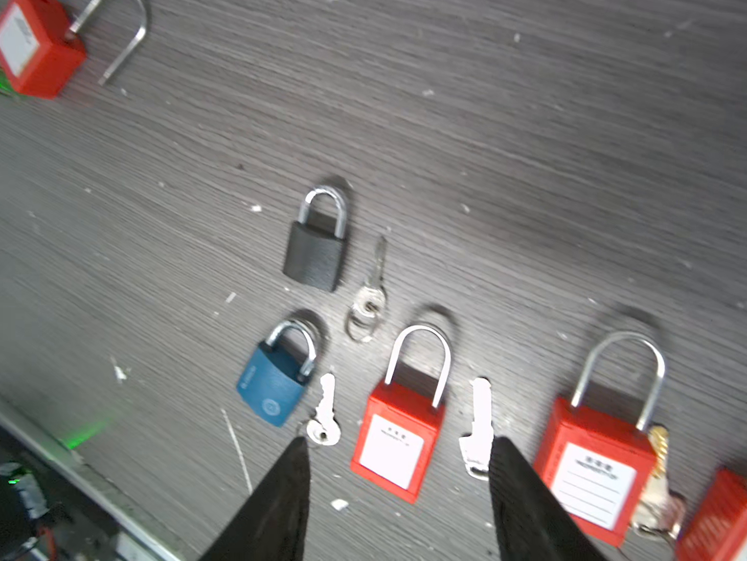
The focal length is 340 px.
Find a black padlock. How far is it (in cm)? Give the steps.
Location: (316, 255)
Opposite edges: (308, 285), (330, 181)
Size in the image = √((330 - 308)² + (285 - 181)²) = 106 px
Real size ≈ 5.3 cm
Distance = focal length · real size / size in the image = 340 · 5.3 / 106 = 17.0 cm
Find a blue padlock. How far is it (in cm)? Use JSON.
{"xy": [274, 388], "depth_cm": 19.8}
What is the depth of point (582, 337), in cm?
15.8
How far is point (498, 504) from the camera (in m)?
0.089
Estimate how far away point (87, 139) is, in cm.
23.2
